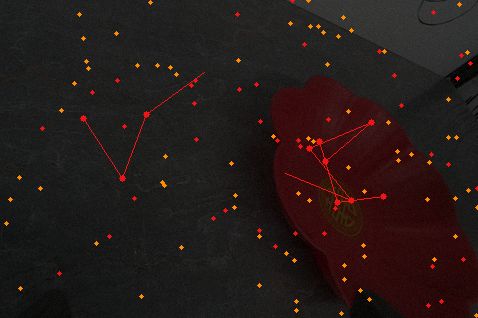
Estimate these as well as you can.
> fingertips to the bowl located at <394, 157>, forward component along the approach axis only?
253 millimetres
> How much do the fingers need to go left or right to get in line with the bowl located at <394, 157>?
224 millimetres right
